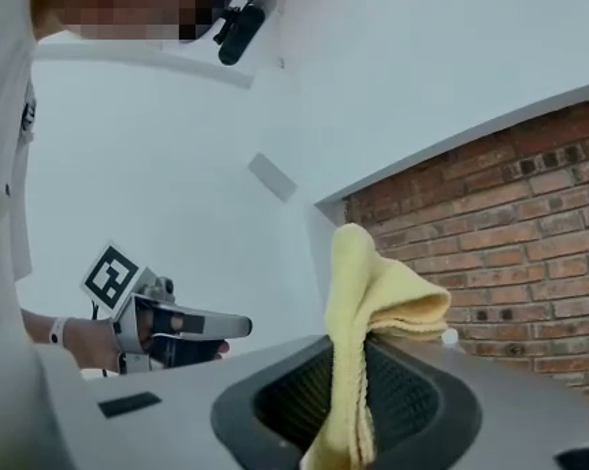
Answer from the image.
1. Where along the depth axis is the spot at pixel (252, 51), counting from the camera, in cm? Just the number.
99.7
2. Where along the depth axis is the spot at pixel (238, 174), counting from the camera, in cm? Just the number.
91.1
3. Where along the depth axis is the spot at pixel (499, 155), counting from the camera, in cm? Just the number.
37.9
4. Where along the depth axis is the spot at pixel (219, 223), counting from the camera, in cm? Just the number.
83.0
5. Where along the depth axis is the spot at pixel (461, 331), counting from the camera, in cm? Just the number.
49.4
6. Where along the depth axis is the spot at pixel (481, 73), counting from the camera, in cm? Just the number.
29.4
